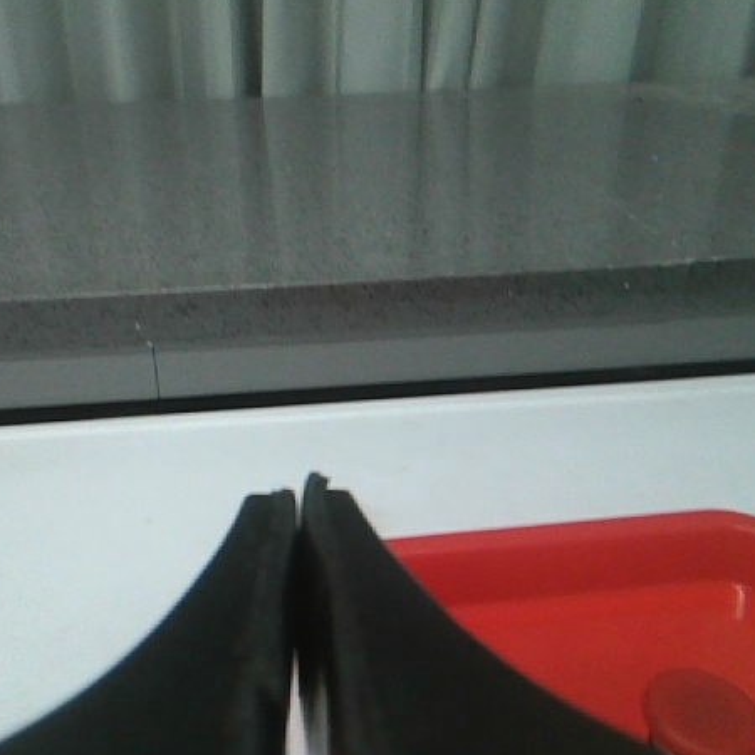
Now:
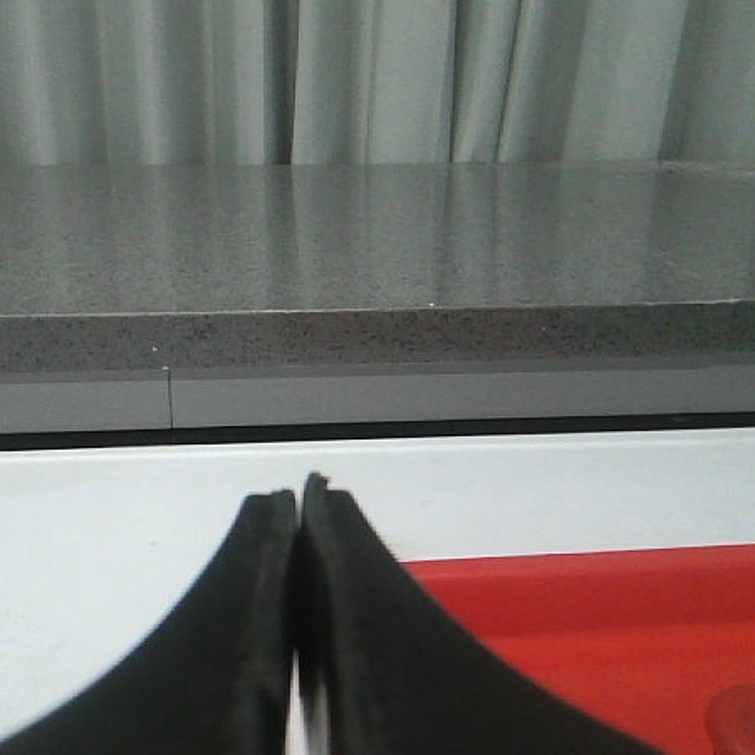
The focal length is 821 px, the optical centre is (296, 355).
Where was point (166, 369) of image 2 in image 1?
[151, 345]
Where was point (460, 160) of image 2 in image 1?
[432, 87]
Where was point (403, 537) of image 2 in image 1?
[382, 506]
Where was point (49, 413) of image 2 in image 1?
[39, 389]
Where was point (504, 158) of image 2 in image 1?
[476, 83]
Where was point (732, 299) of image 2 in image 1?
[688, 259]
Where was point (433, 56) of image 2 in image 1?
out of view
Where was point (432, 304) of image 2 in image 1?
[403, 274]
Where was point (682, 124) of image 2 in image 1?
[654, 43]
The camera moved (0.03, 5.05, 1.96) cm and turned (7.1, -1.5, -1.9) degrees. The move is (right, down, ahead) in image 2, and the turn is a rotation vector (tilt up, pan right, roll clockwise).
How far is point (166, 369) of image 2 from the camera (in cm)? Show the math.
Match in image 1: (151, 345)
Lens distortion: small
With the camera's turn undone = (151, 345) rotated by (-7.1, 1.5, 1.9) degrees = (171, 442)
Disparity in y = 442 - 369 = 73 px
Pixels from centre = 442 - 355 = 87 px
Depth = (focal length * move down - pixels from centre * move ahead) / disparity = (821 * 5.05 - 87 * 1.96) / 73 = (4146.05 - 170.52) / 73 = 3975.53 / 73 = 54.5 cm
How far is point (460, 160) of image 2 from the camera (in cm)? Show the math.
Match in image 1: (432, 87)
Lens distortion: small
With the camera's turn undone = (432, 87) rotated by (-7.1, 1.5, 1.9) degrees = (457, 200)
Disparity in y = 200 - 160 = 40 px
Pixels from centre = 200 - 355 = -155 px
Depth = (focal length * move down - pixels from centre * move ahead) / disparity = (821 * 5.05 - (-155) * 1.96) / 40 = (4146.05 - (-303.8)) / 40 = 4449.85 / 40 = 111.2 cm
